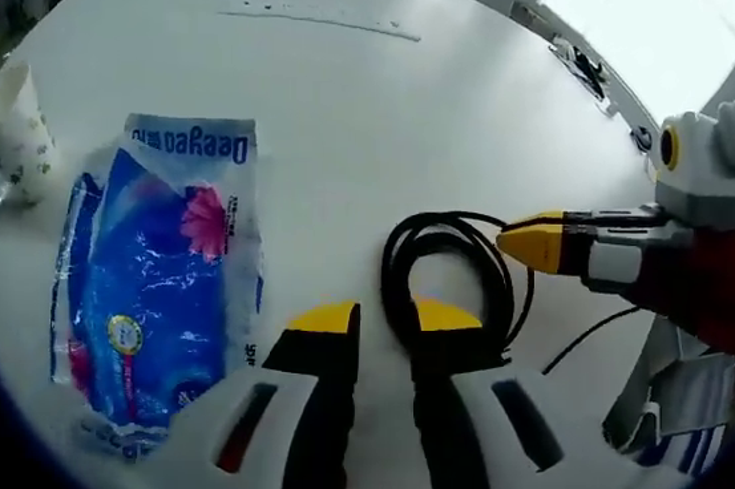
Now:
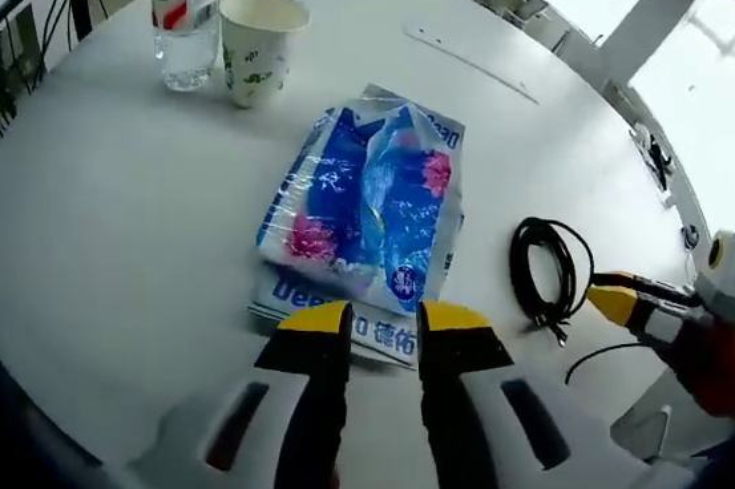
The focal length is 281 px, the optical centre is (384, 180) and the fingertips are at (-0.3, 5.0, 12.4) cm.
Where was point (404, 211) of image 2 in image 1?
[168, 301]
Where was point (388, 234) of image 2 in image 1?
[147, 350]
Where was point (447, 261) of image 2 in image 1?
[248, 353]
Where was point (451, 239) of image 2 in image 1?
[248, 321]
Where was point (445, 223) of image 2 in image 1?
[239, 294]
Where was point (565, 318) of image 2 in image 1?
[508, 345]
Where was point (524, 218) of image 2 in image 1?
[403, 220]
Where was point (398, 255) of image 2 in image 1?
[173, 371]
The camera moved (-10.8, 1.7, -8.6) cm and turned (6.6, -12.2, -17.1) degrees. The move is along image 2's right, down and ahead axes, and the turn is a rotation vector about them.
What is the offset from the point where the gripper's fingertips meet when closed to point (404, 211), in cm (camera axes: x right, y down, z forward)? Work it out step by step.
In image 1: (168, 301)
Lens distortion: too large to triangulate
Depth: about 19.4 cm
Right of the camera = (x - centre x) * depth / focal length = (404 - 384) * 19.4 / 281 = 1.4 cm
Down from the camera = (y - centre y) * depth / focal length = (211 - 180) * 19.4 / 281 = 2.1 cm
Offset = (right, down, depth) - fingertips = (1.4, 2.1, 19.4) - (-0.3, 5.0, 12.4) = (1.7, -2.9, 7.0) cm
Would closing now pinch that exact spot? no
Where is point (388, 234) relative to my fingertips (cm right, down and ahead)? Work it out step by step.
In image 1: (147, 350)
Lens distortion: too large to triangulate
Depth: about 17.9 cm
Right of the camera = (x - centre x) * depth / focal length = (388 - 384) * 17.9 / 281 = 0.3 cm
Down from the camera = (y - centre y) * depth / focal length = (234 - 180) * 17.9 / 281 = 3.4 cm
Offset = (right, down, depth) - fingertips = (0.3, 3.4, 17.9) - (-0.3, 5.0, 12.4) = (0.6, -1.6, 5.5) cm
Would closing now pinch that exact spot? no
